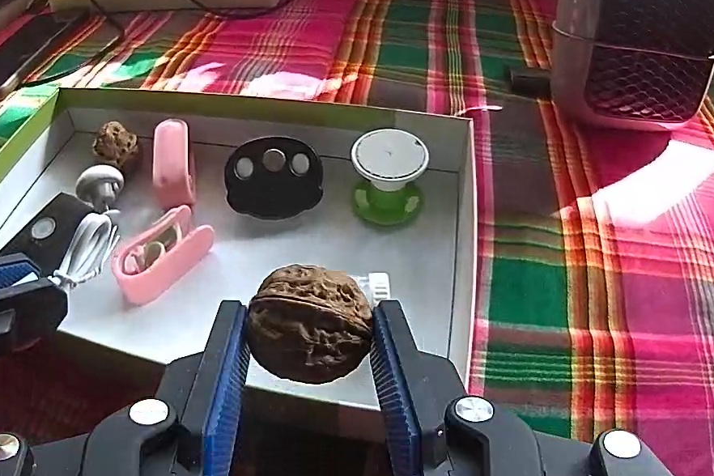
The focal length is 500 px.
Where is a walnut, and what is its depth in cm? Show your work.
Position in the image: (309, 321)
Edges: (302, 383), (317, 265)
Size in pixels = sqrt((317 - 302)^2 + (383 - 265)^2) = 119 px
Actual size ≈ 2.8 cm
Depth = focal length * actual size / size in pixels = 500 * 2.8 / 119 = 11.8 cm
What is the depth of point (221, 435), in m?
0.078
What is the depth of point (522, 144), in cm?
27.0
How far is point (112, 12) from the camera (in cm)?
45.2
